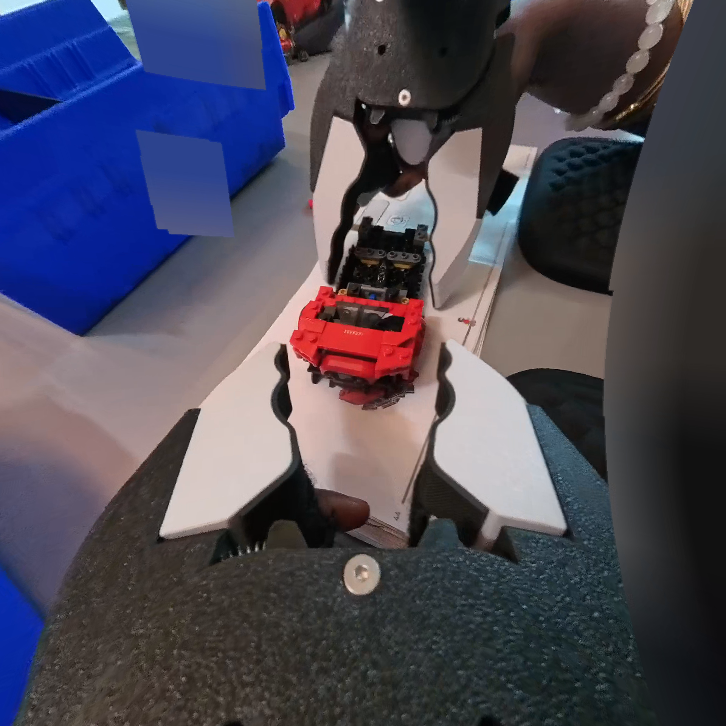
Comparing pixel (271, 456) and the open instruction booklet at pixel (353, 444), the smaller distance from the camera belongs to pixel (271, 456).
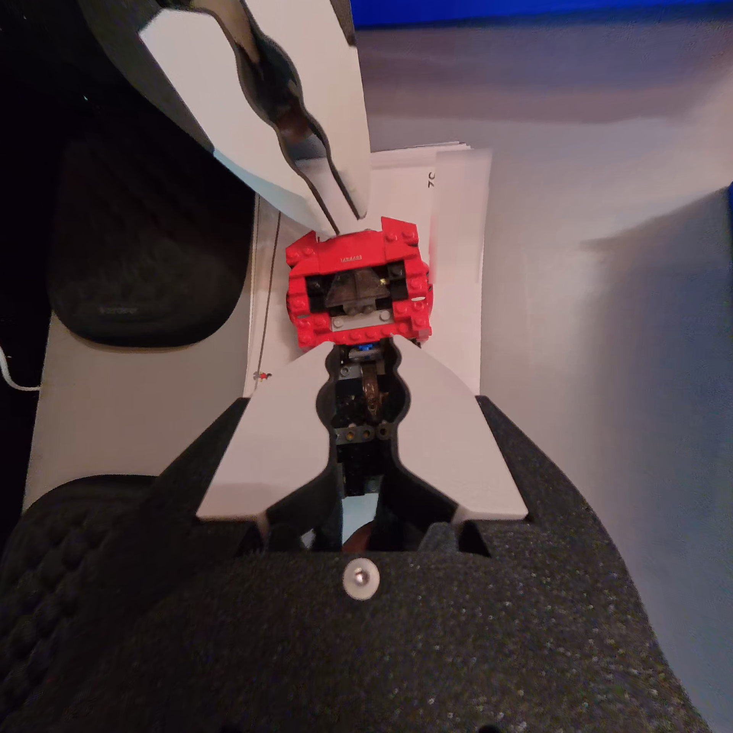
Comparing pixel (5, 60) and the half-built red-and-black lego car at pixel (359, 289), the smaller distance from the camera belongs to the half-built red-and-black lego car at pixel (359, 289).
